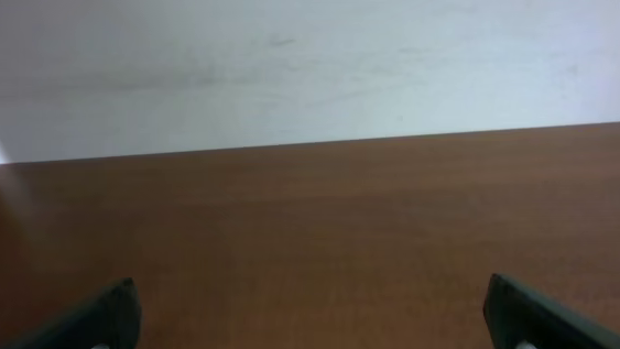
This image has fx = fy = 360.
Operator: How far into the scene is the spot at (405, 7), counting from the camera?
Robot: around 49.6 centimetres
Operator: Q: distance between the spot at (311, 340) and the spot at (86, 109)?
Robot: around 51.3 centimetres
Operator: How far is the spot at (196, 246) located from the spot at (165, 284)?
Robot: around 5.8 centimetres
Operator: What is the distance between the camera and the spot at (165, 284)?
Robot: around 38.1 centimetres
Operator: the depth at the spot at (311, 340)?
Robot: around 31.7 centimetres
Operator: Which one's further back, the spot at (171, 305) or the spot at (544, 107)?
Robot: the spot at (544, 107)
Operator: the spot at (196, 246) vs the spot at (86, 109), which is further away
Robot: the spot at (86, 109)
